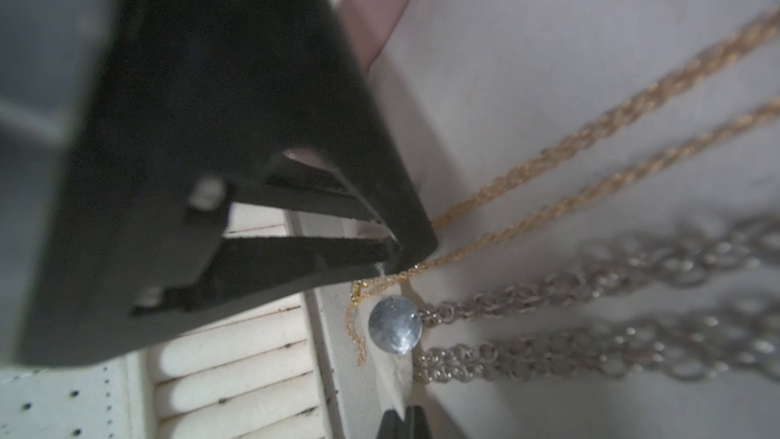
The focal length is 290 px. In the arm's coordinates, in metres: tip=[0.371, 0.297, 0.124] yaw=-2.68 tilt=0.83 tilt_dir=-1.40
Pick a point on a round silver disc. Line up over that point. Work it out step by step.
Round silver disc: at (395, 325)
Where the gripper would land: (382, 403)
Gap right in the image ~ -0.004 m
Gap up in the image ~ 0.025 m
Image right, in the arm's axes = (cos(yaw), sin(yaw)) = (cos(-2.68), sin(-2.68)) = (-0.895, -0.445)
Image up, in the arm's axes = (-sin(yaw), cos(yaw)) = (0.445, -0.895)
Move = gap right * image right + gap up * image up = -0.004 * (-0.895, -0.445) + 0.025 * (0.445, -0.895) = (0.015, -0.021) m
New position = tip + move = (0.371, 0.297) + (0.015, -0.021) = (0.386, 0.276) m
Length of the move = sqrt(0.015**2 + (-0.021)**2) = 0.026 m
Already lined up (within 0.02 m)? 0.026 >= 0.02, so no
